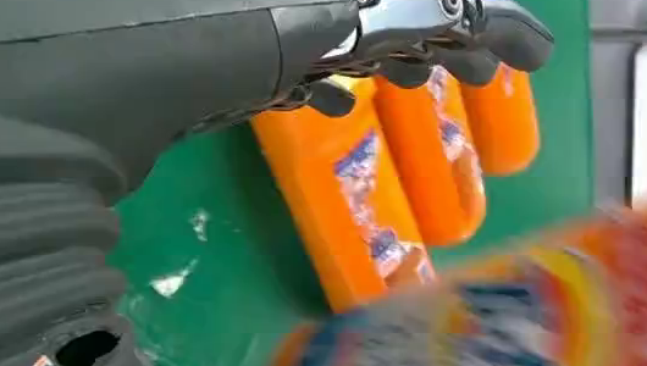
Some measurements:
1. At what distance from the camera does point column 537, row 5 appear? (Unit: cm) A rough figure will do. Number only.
62
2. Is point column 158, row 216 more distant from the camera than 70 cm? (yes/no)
no
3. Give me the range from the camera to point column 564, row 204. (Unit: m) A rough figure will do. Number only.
0.79
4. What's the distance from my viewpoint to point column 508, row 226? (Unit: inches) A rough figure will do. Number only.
26
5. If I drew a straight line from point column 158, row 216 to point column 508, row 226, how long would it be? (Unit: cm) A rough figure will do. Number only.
49
